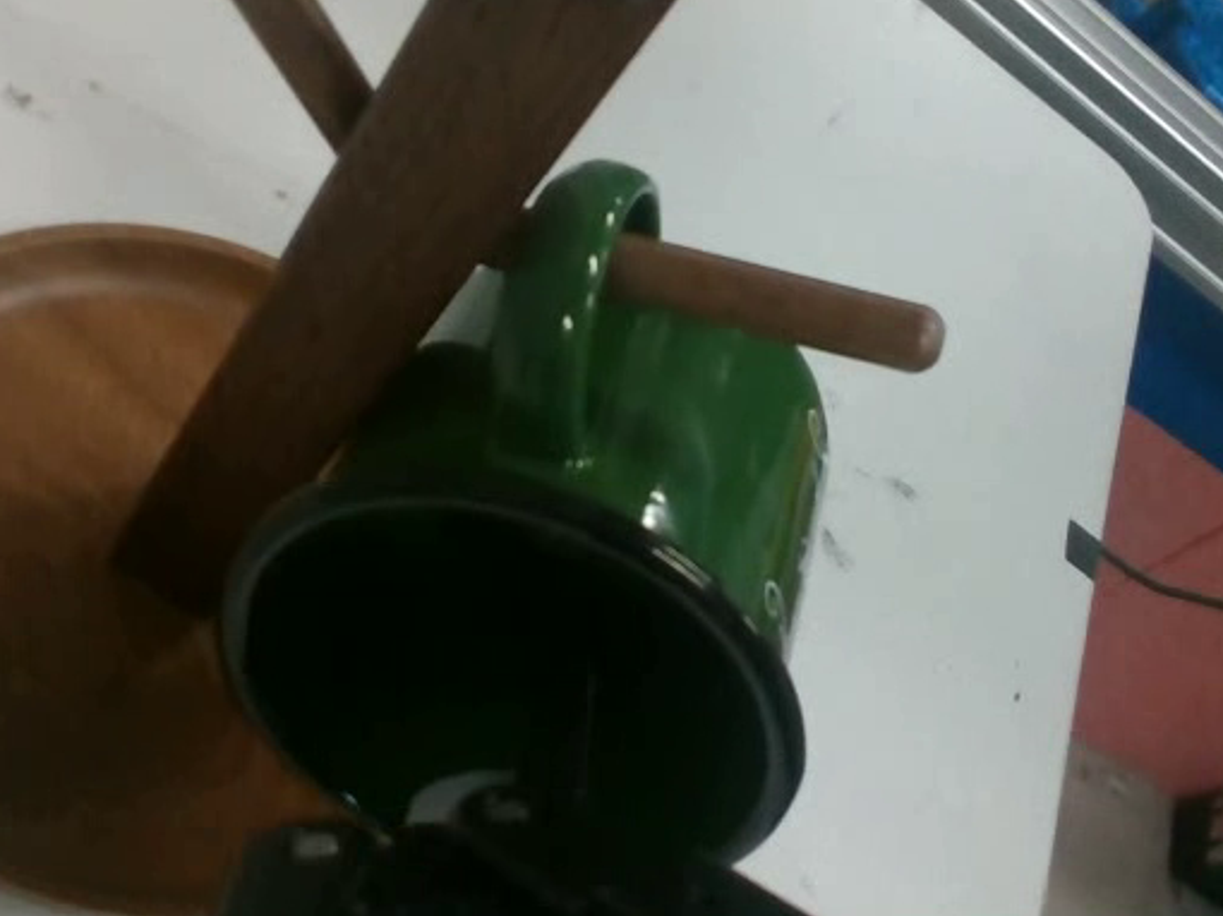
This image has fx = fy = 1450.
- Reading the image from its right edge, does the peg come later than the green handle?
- no
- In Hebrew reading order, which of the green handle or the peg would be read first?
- the peg
